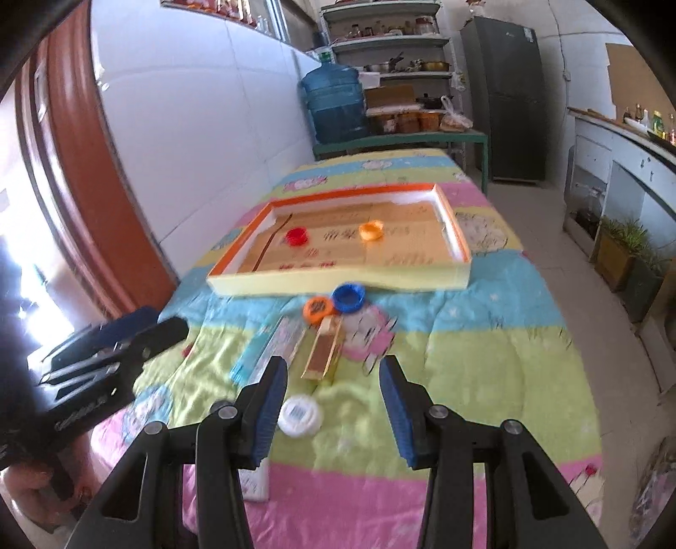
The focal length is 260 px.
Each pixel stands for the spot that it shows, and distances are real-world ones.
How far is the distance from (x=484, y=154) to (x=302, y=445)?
4.175ft

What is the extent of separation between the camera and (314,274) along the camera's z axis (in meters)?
0.26

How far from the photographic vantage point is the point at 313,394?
19.1 cm

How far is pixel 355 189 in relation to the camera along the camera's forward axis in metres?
0.41

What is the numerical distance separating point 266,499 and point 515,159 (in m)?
2.42

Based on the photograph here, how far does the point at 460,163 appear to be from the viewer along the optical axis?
6.168ft

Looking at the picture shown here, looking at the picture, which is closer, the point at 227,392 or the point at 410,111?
the point at 227,392

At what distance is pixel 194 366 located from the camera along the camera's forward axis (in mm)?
234

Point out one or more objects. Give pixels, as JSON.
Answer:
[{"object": "blue water jug", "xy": [333, 103]}, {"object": "dark fridge", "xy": [502, 93]}]

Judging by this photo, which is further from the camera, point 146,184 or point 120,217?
point 146,184

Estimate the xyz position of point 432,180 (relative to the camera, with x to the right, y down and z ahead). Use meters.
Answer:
(0.205, -0.243, 0.484)

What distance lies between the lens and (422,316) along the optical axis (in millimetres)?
227

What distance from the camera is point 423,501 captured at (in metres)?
0.12

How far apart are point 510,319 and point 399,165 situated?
0.55 metres

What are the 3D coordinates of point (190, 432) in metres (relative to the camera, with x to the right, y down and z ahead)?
(-0.049, 0.047, 0.069)

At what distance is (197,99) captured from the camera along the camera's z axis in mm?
357

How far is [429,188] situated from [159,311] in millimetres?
475

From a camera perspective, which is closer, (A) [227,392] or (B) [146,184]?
(A) [227,392]
